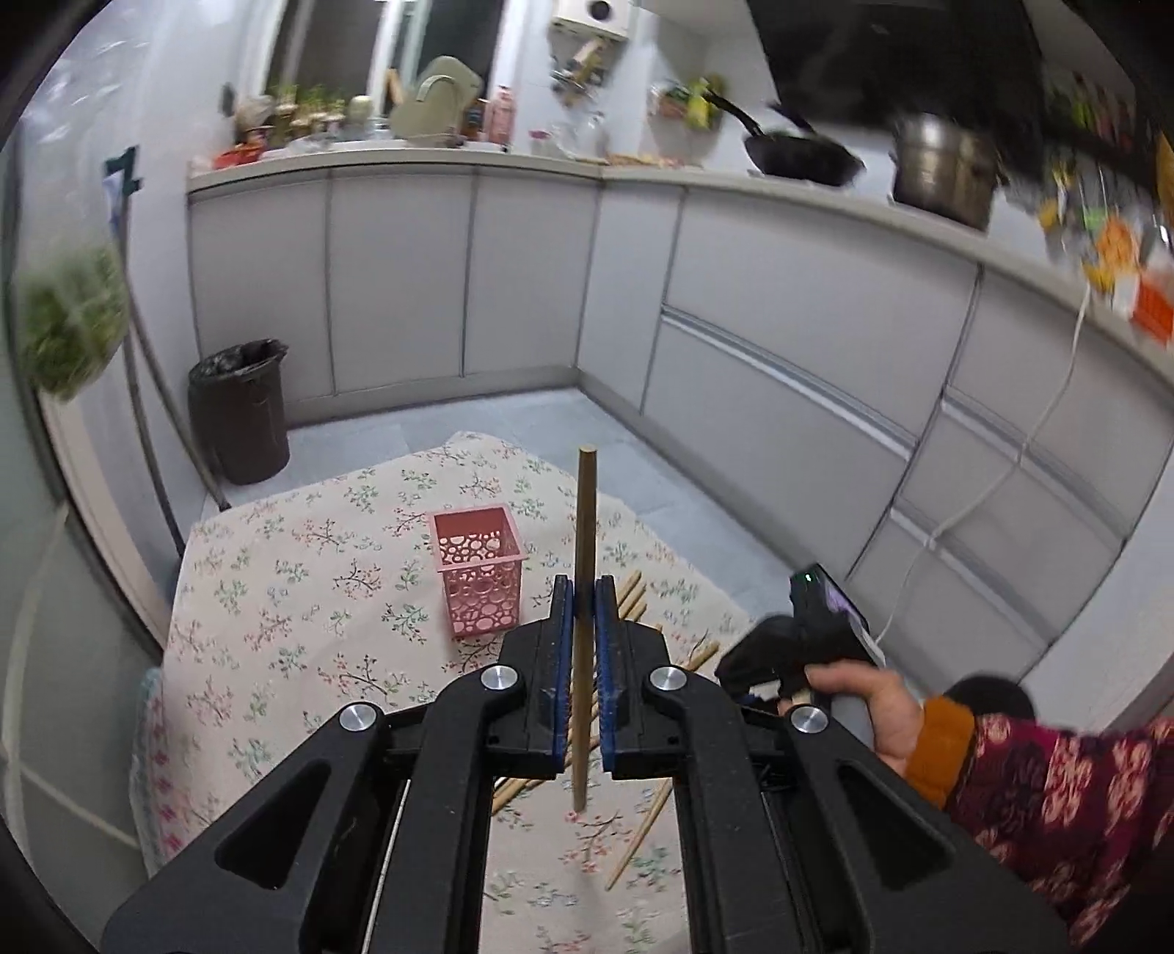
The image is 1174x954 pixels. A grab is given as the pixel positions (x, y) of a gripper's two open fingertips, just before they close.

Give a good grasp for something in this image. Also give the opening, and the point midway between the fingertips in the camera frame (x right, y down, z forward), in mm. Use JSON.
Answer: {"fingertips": [[434, 590], [528, 564]], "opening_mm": 90, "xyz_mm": [-93, 86, 385]}

